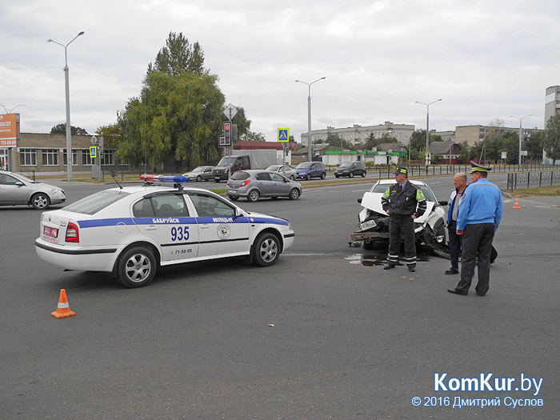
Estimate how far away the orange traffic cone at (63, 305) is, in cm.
591.0
